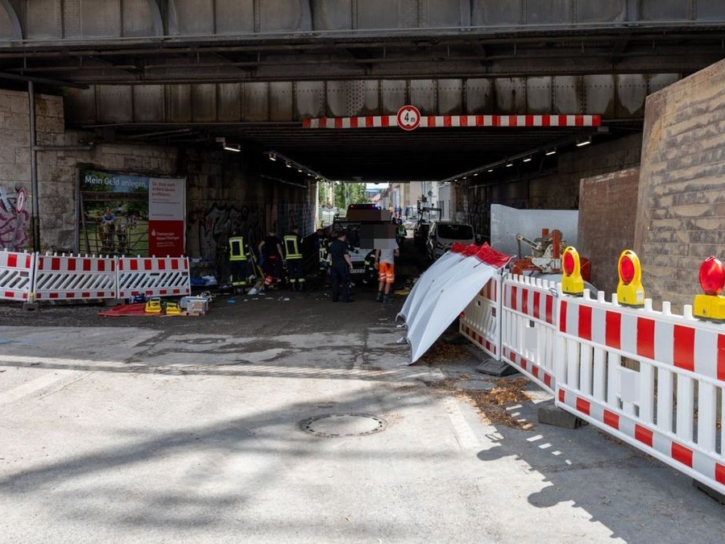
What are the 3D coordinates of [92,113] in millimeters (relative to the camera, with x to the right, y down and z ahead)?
(-7181, -4215, 19069)

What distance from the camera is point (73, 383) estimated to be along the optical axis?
26.4 ft

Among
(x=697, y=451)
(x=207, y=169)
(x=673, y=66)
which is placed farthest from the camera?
(x=207, y=169)

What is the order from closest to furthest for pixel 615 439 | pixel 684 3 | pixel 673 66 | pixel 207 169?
pixel 615 439 < pixel 684 3 < pixel 673 66 < pixel 207 169

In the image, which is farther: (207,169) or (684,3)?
(207,169)

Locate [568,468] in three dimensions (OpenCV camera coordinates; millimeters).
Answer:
(1516, 1449, 5343)

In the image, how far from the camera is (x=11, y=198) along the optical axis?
17657 millimetres

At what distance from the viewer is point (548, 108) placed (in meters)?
18.6

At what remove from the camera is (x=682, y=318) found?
181 inches

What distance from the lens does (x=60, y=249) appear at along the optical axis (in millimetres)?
18637

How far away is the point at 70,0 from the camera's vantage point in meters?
14.7

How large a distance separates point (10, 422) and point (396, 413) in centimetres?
353

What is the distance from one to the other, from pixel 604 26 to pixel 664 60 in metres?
3.39

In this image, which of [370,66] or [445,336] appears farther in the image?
[370,66]

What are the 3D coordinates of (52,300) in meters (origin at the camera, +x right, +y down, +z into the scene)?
(-6.61, 0.60, 15.30)

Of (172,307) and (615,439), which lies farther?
(172,307)

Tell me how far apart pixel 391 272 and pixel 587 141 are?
8631 mm

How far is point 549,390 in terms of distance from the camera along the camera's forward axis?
6.76 meters

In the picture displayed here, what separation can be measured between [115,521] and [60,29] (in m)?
13.2

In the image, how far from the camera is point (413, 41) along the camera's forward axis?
49.0 ft

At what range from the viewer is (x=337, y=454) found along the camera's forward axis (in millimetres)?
5697

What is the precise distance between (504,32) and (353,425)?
33.2ft

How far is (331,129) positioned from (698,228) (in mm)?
13502
